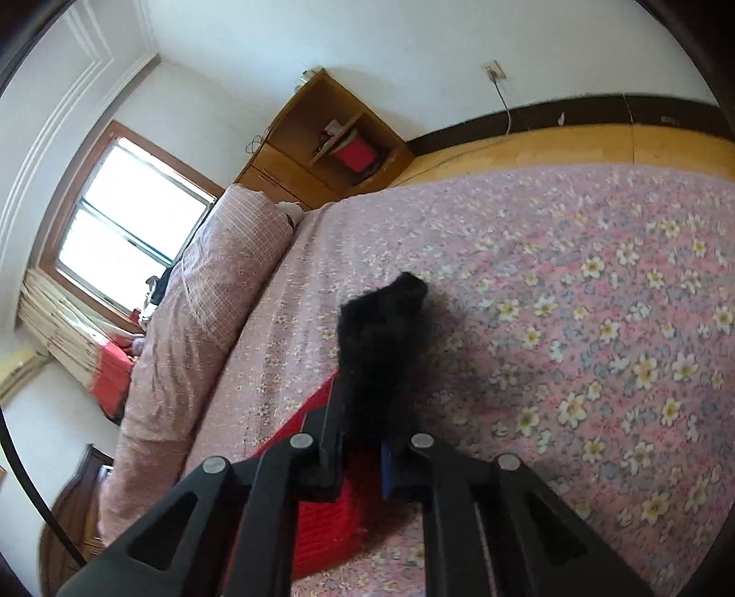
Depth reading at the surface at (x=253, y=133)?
200.3 cm
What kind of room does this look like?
It looks like a bedroom with a bright window.
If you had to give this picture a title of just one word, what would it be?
Laundry
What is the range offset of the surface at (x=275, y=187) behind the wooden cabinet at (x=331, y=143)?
36.2 cm
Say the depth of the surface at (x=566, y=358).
8.9 cm
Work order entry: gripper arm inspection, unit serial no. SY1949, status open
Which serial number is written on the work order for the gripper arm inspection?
Serial no. SY1949
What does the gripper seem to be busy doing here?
Picking up or handling cloth
